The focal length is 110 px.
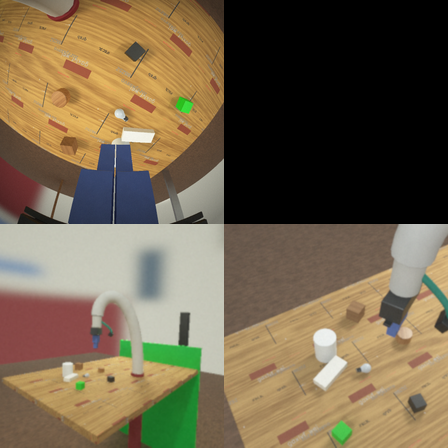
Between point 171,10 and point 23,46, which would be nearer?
point 171,10

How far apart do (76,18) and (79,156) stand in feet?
1.548

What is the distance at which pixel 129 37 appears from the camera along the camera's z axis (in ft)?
0.676

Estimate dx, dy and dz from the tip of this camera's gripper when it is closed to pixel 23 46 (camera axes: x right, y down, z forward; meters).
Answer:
(-0.282, -0.243, 0.097)

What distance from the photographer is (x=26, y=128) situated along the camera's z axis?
0.349 meters

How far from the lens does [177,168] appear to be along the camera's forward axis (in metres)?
1.847

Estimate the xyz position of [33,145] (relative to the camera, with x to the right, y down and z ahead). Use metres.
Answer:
(-1.576, 0.668, 1.638)

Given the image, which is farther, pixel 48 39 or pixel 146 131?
pixel 146 131

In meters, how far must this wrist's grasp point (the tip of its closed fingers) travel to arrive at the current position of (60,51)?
0.268

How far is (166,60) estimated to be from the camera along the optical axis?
22.6 cm

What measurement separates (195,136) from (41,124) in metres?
0.612

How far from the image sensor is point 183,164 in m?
1.781

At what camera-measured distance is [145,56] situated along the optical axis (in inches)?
8.92

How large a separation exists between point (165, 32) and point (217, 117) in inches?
80.69

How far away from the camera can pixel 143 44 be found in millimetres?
213

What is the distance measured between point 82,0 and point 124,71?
0.237 m

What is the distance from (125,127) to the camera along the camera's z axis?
321mm

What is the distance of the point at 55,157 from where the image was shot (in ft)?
5.698

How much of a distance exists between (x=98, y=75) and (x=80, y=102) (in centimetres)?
9.2

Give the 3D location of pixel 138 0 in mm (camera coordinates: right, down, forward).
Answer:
(62, -281, 152)

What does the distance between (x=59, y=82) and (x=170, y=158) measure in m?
0.524

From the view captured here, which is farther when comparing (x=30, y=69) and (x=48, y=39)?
(x=30, y=69)

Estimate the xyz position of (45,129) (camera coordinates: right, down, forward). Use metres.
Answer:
(-0.250, 0.063, 0.341)

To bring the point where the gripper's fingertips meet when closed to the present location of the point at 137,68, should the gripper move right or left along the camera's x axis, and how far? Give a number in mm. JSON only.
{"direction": "right", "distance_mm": 58}
